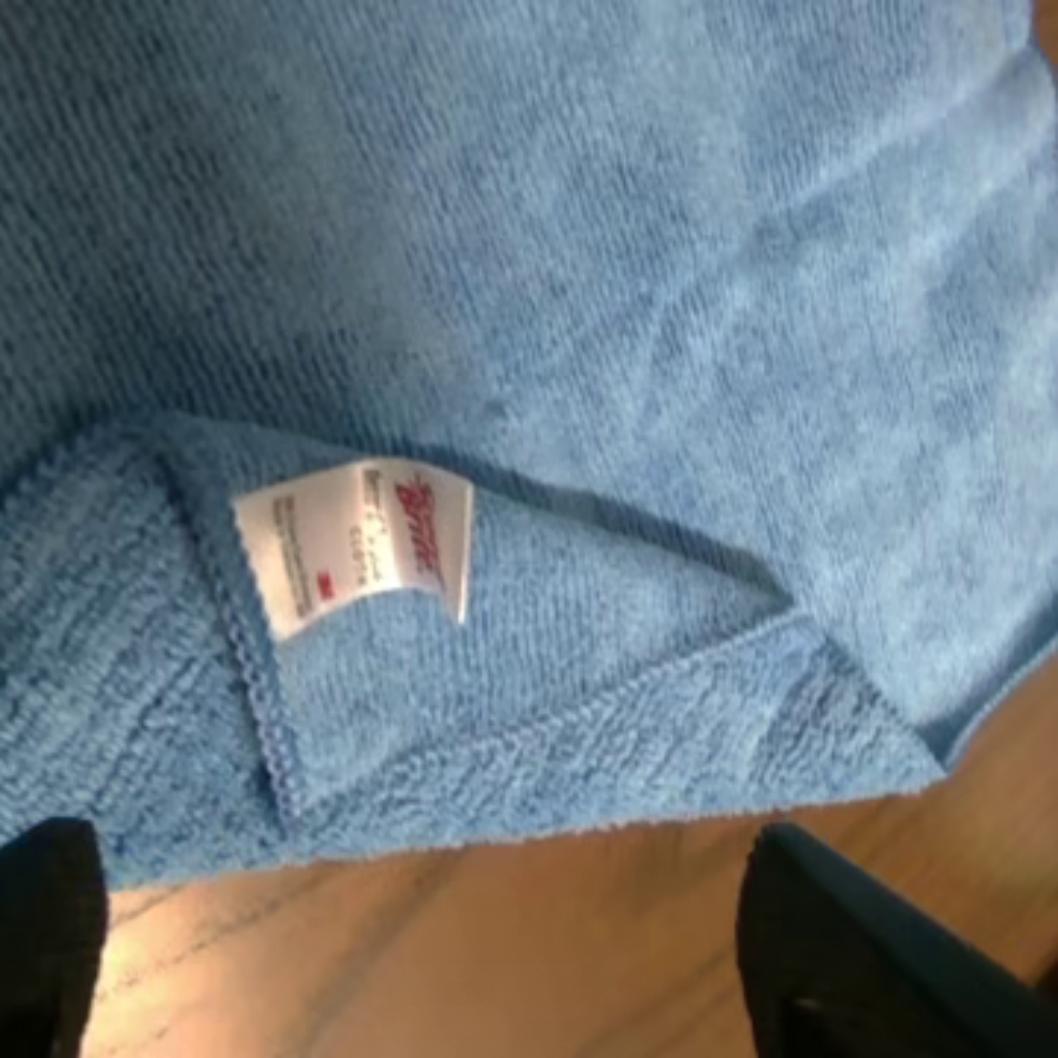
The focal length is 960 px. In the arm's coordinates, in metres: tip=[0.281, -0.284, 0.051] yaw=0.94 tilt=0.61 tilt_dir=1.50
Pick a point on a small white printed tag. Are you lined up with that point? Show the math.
Small white printed tag: at (357, 530)
Spot straight below the gripper: (253, 738)
Offset right in the picture ≈ 0.015 m
Offset up in the picture ≈ 0.028 m
Picture right, in the arm's axes = (cos(yaw), sin(yaw)) = (cos(0.94), sin(0.94)) = (0.590, 0.808)
Picture up, in the arm's axes = (-sin(yaw), cos(yaw)) = (-0.808, 0.590)
Move = offset right * picture right + offset up * picture up = 0.015 * (0.590, 0.808) + 0.028 * (-0.808, 0.590) = (-0.014, 0.029) m
Goal = tip + move = (0.281, -0.284) + (-0.014, 0.029) = (0.267, -0.255) m
Distance to move = sqrt((-0.014)^2 + 0.029^2) = 0.032 m
Lined up (within 0.02 m)? 0.032 >= 0.02, so no
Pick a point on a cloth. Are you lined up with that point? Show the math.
Cloth: at (48, 265)
Spot straight below the gripper: (253, 738)
Offset right in the picture ≈ -0.022 m
Offset up in the picture ≈ 0.062 m
Picture right, in the arm's axes = (cos(yaw), sin(yaw)) = (cos(0.94), sin(0.94)) = (0.590, 0.808)
Picture up, in the arm's axes = (-sin(yaw), cos(yaw)) = (-0.808, 0.590)
Move = offset right * picture right + offset up * picture up = -0.022 * (0.590, 0.808) + 0.062 * (-0.808, 0.590) = (-0.063, 0.019) m
Goal = tip + move = (0.281, -0.284) + (-0.063, 0.019) = (0.218, -0.265) m
Distance to move = sqrt((-0.063)^2 + 0.019^2) = 0.066 m
Lined up (within 0.02 m)? 0.066 >= 0.02, so no
